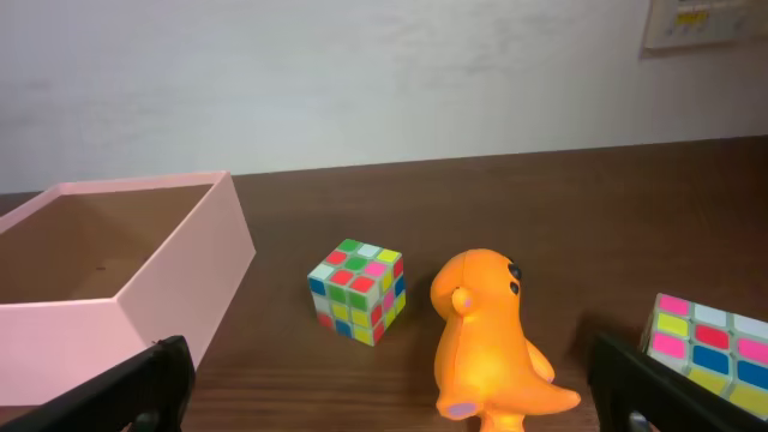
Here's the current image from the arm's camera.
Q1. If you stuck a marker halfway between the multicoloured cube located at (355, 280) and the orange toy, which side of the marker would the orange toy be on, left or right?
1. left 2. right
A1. 2.

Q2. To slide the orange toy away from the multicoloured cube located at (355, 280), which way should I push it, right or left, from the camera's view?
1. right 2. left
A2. 1.

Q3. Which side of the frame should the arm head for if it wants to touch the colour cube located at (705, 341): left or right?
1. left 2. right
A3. 2.

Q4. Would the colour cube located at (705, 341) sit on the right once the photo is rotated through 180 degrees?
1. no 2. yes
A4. 1.

